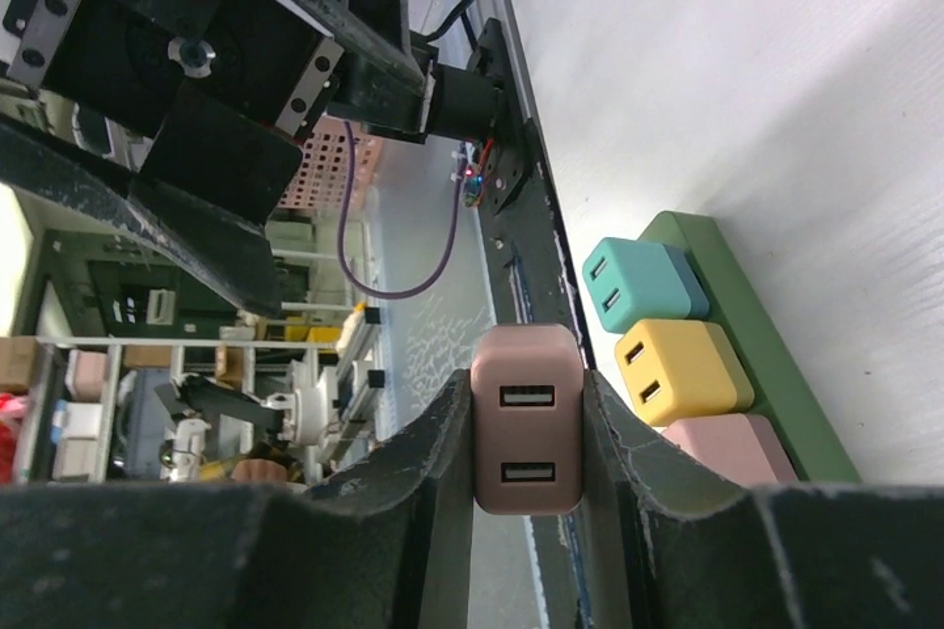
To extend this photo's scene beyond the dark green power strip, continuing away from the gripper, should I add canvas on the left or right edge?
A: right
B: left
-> A
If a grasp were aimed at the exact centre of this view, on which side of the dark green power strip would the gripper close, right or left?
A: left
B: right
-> A
